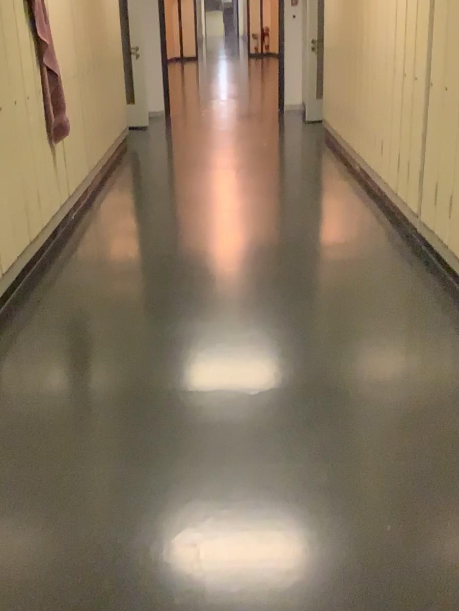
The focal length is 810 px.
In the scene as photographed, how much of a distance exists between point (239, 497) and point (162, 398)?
0.76 metres

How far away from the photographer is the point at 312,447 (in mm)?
2763

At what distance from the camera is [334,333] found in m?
3.74

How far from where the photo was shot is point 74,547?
227 centimetres

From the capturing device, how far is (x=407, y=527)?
2317mm

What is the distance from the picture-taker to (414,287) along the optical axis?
4.33 metres

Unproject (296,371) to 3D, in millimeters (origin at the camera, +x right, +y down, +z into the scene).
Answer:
(275, 273, 3352)

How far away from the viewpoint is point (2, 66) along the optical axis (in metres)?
4.49

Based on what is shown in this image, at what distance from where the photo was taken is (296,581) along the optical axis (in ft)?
6.89

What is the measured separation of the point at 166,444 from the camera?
2814mm

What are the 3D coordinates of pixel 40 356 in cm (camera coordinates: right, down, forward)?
(-84, 23, 359)

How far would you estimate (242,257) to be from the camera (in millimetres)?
4942

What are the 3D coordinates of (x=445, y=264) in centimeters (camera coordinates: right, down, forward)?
(118, -22, 452)
